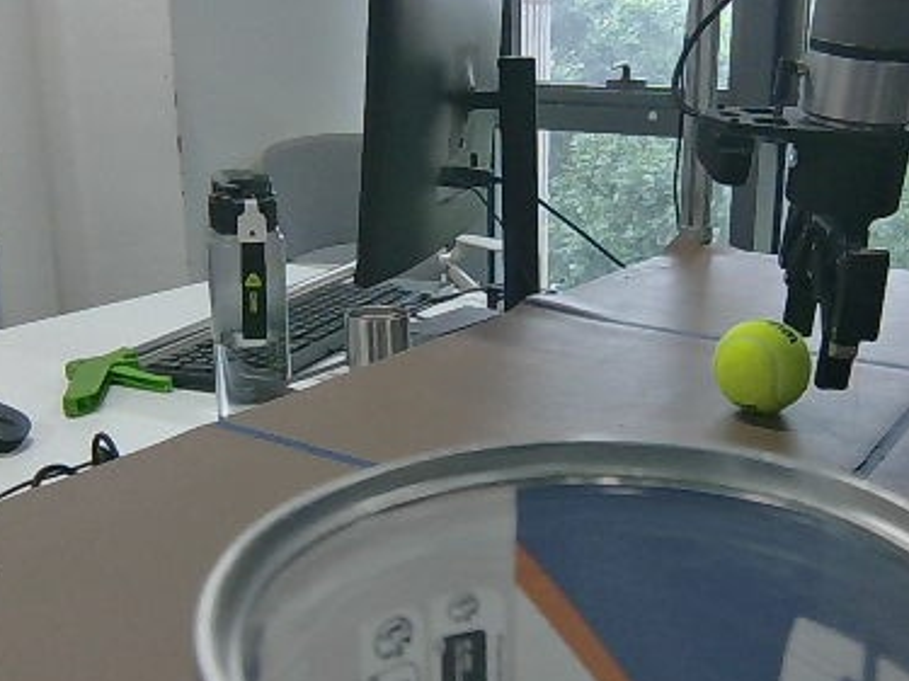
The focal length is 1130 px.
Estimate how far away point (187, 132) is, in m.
2.313
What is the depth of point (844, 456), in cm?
71.7
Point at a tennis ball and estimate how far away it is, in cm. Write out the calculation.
Pixel: (759, 357)
Edge pixels: (762, 321), (762, 413)
Size in pixels = 413 - 321 = 92 px
True size ~ 6.4 cm
Depth = focal length * true size / size in pixels = 1130 * 6.4 / 92 = 78.6 cm
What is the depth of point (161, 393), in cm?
114.9
